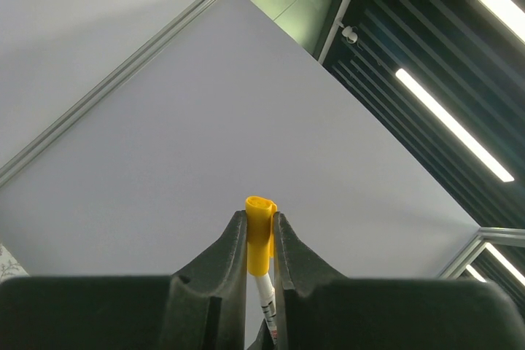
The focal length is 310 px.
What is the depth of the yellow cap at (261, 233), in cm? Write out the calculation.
Physical span ≈ 3.3 cm
Edges: (261, 197), (261, 275)
Apparent span = 275 − 197 = 78 px
Depth = focal length × physical span ÷ apparent span = 310 × 3.3 ÷ 78 = 13.1 cm
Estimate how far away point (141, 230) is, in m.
0.848
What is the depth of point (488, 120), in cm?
219.9
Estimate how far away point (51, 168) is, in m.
0.861
